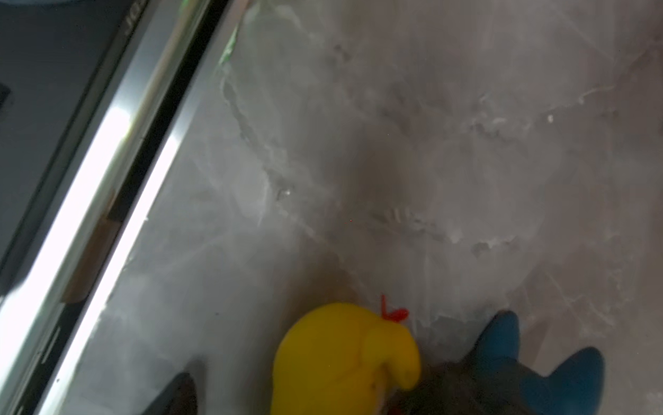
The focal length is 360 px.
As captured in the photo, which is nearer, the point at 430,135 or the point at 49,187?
the point at 49,187

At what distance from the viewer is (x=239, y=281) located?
0.104 metres

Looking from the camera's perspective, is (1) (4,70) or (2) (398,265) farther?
(2) (398,265)

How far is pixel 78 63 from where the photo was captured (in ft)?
0.253

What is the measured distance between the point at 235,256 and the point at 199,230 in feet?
0.041

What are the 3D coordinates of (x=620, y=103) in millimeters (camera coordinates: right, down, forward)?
(116, -40, 148)

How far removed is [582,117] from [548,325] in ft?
0.252

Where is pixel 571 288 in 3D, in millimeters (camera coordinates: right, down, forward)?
(95, 30, 150)

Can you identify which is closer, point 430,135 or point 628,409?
point 430,135

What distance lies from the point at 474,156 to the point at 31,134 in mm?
128

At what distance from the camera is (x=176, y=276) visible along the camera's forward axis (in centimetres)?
9.9

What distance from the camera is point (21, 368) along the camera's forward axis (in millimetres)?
90

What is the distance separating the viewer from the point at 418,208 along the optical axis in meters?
0.122

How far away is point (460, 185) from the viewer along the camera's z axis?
4.99 inches

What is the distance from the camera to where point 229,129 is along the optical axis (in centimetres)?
9.9

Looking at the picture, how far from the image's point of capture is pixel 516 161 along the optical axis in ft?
0.439

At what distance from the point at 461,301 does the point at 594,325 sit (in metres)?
0.068
